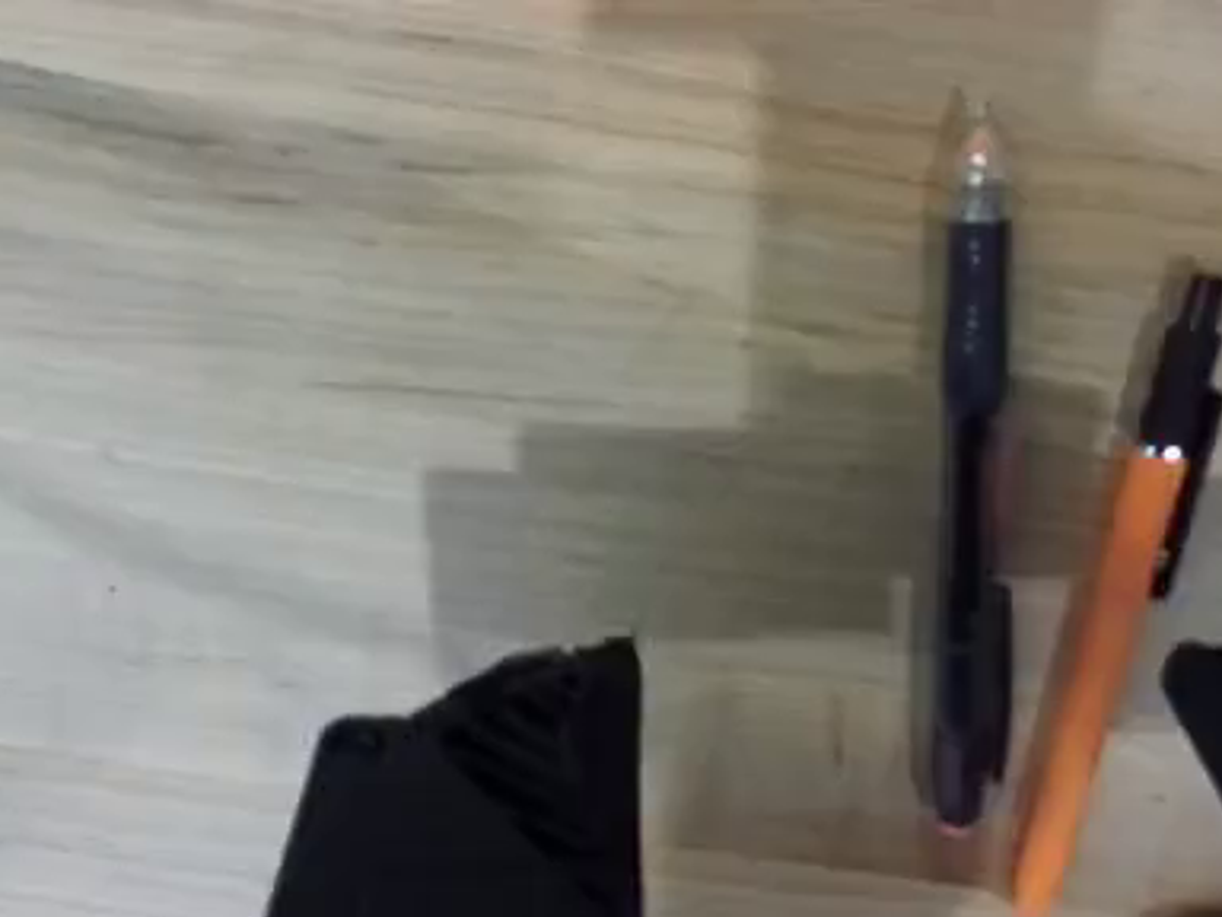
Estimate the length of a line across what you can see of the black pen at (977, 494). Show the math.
Real span ≈ 14.2 cm
Edges: (967, 826), (989, 123)
Apparent span = √((989 - 967)² + (826 - 123)²) = 703 px
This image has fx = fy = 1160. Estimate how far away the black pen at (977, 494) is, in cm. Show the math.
Depth = focal length · real span / apparent span = 1160 · 14.2 / 703 = 23.4 cm
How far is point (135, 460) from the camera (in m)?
0.225
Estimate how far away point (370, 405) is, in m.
0.222
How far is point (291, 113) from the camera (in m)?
0.201
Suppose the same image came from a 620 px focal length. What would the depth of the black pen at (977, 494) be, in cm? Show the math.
Depth = focal length · real span / apparent span = 620 · 14.2 / 703 = 12.5 cm
